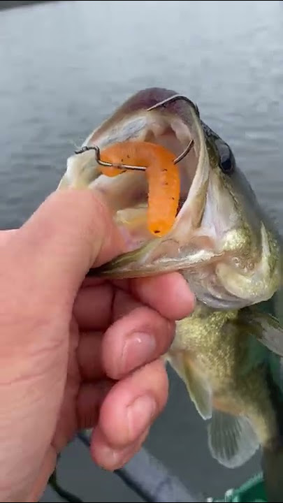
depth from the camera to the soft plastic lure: 32.6 cm
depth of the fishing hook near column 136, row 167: 32.4 cm
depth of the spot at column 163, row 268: 32.9 cm
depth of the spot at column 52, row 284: 29.4 cm
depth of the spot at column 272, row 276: 39.6 cm
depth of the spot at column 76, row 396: 37.4 cm
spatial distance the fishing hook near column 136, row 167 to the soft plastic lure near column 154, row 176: 0.7 cm
